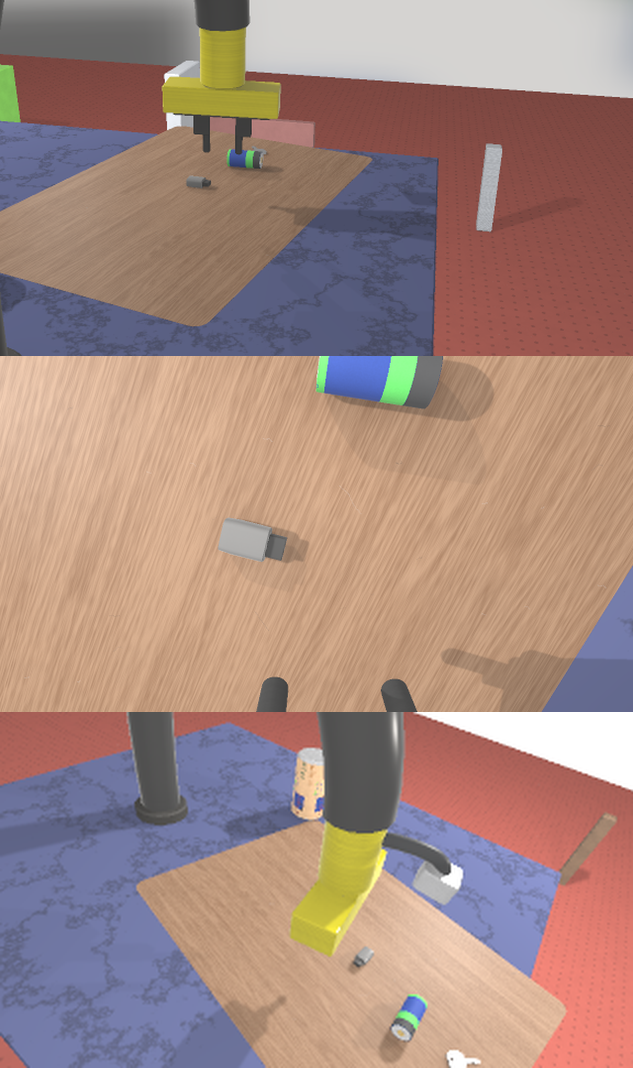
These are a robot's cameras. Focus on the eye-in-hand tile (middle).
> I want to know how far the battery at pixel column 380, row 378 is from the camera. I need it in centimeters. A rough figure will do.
15 cm
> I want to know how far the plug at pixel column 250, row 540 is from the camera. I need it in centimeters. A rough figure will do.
17 cm
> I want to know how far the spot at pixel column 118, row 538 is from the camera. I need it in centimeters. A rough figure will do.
19 cm
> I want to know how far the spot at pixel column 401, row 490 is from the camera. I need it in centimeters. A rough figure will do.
18 cm
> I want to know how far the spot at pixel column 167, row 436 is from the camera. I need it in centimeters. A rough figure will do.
18 cm
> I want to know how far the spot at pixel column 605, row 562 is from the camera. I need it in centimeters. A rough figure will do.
19 cm
